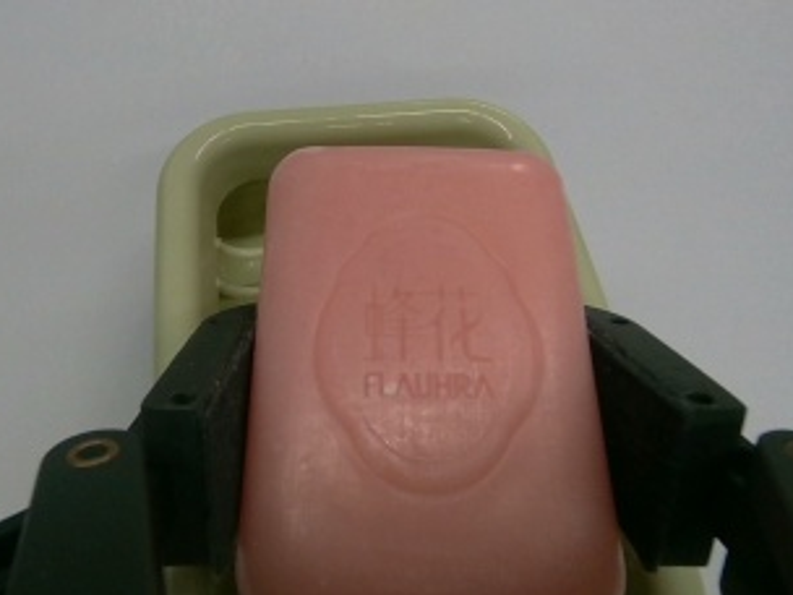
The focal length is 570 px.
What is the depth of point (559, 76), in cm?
17.6
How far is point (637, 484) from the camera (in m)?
0.07
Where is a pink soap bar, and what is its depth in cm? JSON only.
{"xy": [426, 504], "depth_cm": 7.2}
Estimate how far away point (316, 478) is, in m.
0.07
